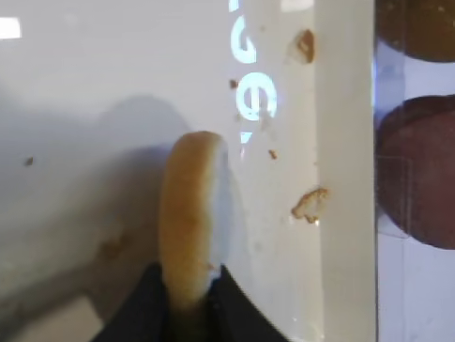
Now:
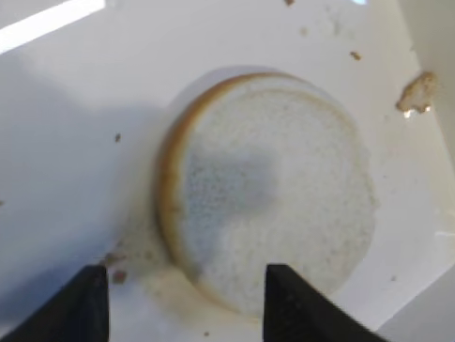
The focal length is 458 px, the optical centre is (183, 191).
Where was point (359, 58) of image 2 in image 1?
[275, 158]
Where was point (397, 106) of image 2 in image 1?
[292, 212]
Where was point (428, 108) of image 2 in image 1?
[316, 221]
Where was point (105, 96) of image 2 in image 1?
[31, 109]
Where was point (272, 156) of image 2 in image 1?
hidden
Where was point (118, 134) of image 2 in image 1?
[31, 155]
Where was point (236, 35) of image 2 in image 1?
[180, 97]
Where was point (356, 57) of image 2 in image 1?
[273, 157]
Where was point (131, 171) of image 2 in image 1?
[33, 201]
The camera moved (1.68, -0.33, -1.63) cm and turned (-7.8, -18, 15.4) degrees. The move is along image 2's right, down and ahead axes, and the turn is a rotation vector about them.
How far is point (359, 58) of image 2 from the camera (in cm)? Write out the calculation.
Same point in image 1: (275, 158)
Lens distortion: small
With the camera's turn undone = (275, 158) rotated by (7.8, 18, -15.4) degrees = (420, 38)
Parallax in x = 420 - 359 = 61 px
Pixels from centre = 420 - 183 = 237 px
Depth = (focal length * move right - pixels from centre * move ahead) / parallax = (458 * 1.68 - 237 * (-1.63)) / 61 = (769.44 - (-386.31)) / 61 = 1155.75 / 61 = 18.9 cm
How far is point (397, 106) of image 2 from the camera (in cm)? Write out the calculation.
Same point in image 1: (292, 212)
Lens distortion: small
With the camera's turn undone = (292, 212) rotated by (7.8, 18, -15.4) degrees = (455, 93)
Parallax in x = 455 - 397 = 58 px
Pixels from centre = 455 - 183 = 272 px
Depth = (focal length * move right - pixels from centre * move ahead) / parallax = (458 * 1.68 - 272 * (-1.63)) / 58 = (769.44 - (-443.36)) / 58 = 1212.8 / 58 = 20.9 cm
